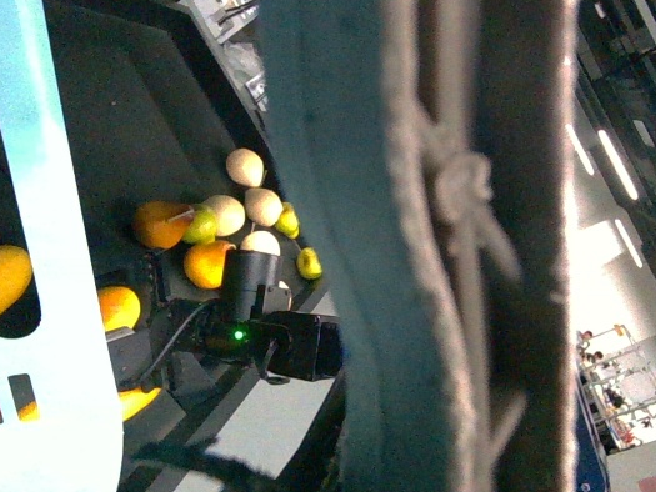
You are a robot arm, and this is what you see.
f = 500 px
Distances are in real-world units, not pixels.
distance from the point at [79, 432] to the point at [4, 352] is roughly 44 millimetres
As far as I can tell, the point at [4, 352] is 207 millimetres from the camera.
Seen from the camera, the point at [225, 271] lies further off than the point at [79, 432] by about 231 millimetres.
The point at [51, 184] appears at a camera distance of 187 millimetres.
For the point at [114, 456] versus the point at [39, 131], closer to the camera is the point at [39, 131].
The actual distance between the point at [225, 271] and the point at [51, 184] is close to 257 millimetres.
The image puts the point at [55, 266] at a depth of 194 millimetres.
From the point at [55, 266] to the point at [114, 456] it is 82 millimetres.
